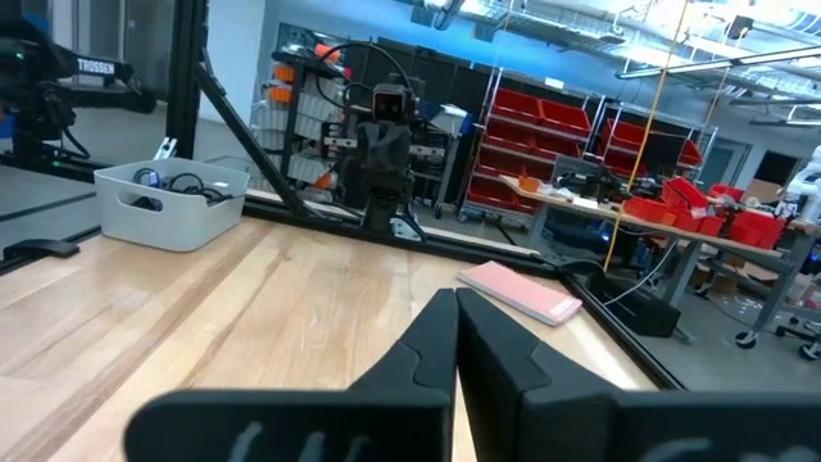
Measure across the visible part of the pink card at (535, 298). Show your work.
Actual size ~ 17.2 cm
Endpoints: (471, 269), (571, 315)
Apparent size = sqrt((571 - 471)**2 + (315 - 269)**2) = 110 px
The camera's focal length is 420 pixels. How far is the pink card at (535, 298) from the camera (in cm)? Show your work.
Distance from the camera = focal length * actual size / apparent size = 420 * 17.2 / 110 = 65.7 cm
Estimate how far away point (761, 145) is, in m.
4.881
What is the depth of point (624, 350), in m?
0.563
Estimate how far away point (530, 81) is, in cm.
452.9
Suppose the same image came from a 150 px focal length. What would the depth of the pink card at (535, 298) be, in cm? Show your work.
Distance from the camera = focal length * actual size / apparent size = 150 * 17.2 / 110 = 23.5 cm
